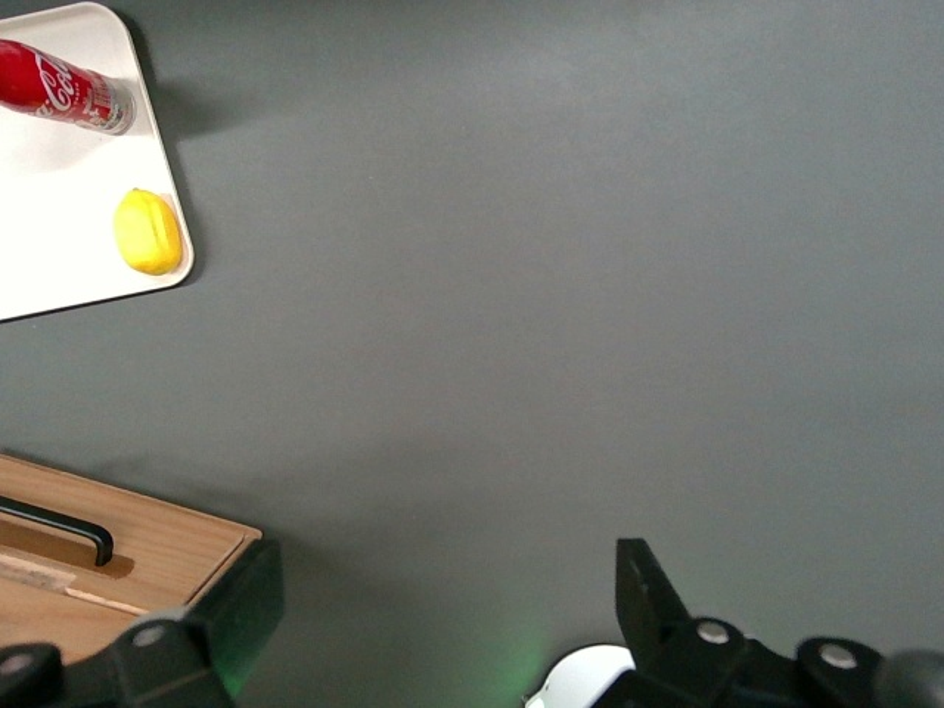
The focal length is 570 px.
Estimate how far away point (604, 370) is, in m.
0.60
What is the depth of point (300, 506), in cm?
63.9
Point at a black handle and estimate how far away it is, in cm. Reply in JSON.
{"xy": [86, 530], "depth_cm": 52.3}
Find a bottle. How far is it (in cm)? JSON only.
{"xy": [40, 84], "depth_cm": 44.9}
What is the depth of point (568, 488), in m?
0.63
